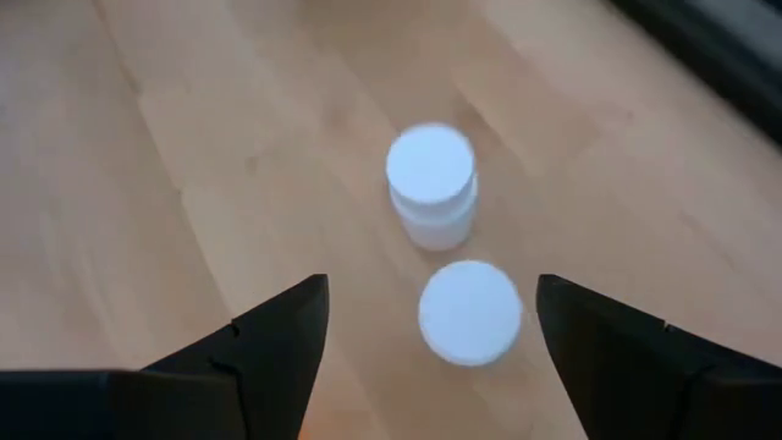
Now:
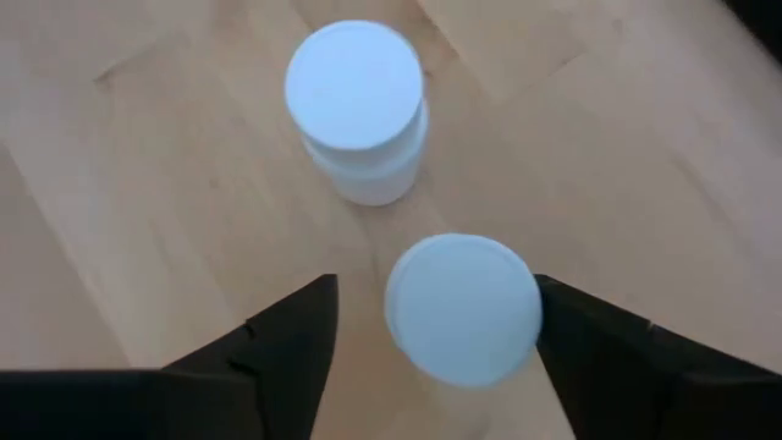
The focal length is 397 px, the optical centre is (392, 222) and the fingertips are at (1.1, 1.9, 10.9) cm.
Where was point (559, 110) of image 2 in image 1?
[584, 181]
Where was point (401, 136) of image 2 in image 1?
[459, 195]
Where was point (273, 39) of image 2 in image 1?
[367, 136]
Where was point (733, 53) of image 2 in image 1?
[730, 134]
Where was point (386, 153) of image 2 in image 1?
[449, 207]
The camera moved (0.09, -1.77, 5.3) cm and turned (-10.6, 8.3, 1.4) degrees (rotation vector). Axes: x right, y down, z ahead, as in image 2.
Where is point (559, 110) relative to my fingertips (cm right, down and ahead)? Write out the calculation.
In image 1: (584, 181)
Lens distortion: small
With the camera's turn undone = (584, 181) rotated by (10.6, -8.3, -1.4) degrees = (521, 105)
Shift in x = 521 − 559 = -38 px
Pixels from centre = 521 − 392 = 129 px
Depth = (focal length × move right − pixels from centre × move ahead) ÷ shift = (397 × 0.09 − 129 × 5.3) ÷ (-38) = (35.73 − 683.7) ÷ (-38) = -647.97 ÷ (-38) = 17.1 cm
Right of the camera = (x − centre x) × depth ÷ focal length = (559 − 392) × 17.1 ÷ 397 = 7.2 cm
Down from the camera = (y − centre y) × depth ÷ focal length = (110 − 222) × 17.1 ÷ 397 = -4.8 cm
From the fingertips = (right, down, depth) − fingertips = (7.2, -4.8, 17.1) − (1.1, 1.9, 10.9) = (6.1, -6.7, 6.2) cm
Is that point where the fingertips would close? no
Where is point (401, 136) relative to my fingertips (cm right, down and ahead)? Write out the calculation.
In image 1: (459, 195)
Lens distortion: small
With the camera's turn undone = (459, 195) rotated by (10.6, -8.3, -1.4) degrees = (400, 119)
Shift in y = 119 − 136 = -17 px
Pixels from centre = 119 − 222 = -103 px
Depth = (focal length × move down − pixels from centre × move ahead) ÷ shift = (397 × (-1.77) − (-103) × 5.3) ÷ (-17) = (-702.69 − (-545.9)) ÷ (-17) = -156.79 ÷ (-17) = 9.2 cm
Right of the camera = (x − centre x) × depth ÷ focal length = (401 − 392) × 9.2 ÷ 397 = 0.2 cm
Down from the camera = (y − centre y) × depth ÷ focal length = (136 − 222) × 9.2 ÷ 397 = -2.0 cm
From the fingertips = (right, down, depth) − fingertips = (0.2, -2.0, 9.2) − (1.1, 1.9, 10.9) = (-0.9, -3.9, -1.7) cm
Is that point where the fingertips would close? no
